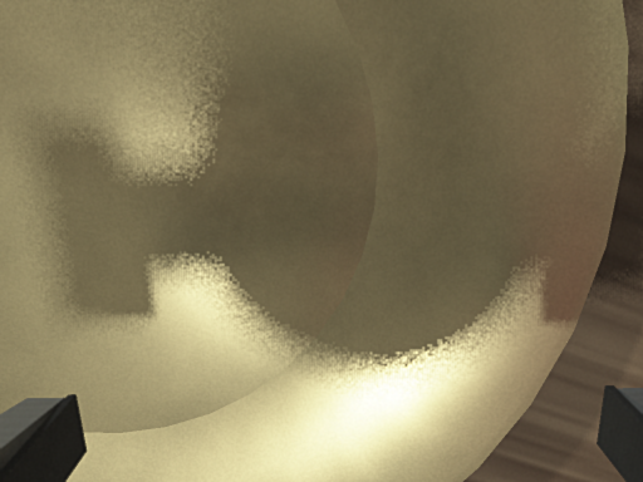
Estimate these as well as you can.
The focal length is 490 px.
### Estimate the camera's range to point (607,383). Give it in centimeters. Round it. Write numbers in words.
fourteen centimetres

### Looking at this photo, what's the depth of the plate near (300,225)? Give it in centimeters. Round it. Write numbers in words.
twelve centimetres

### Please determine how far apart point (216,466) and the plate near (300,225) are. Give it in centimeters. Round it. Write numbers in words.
seven centimetres

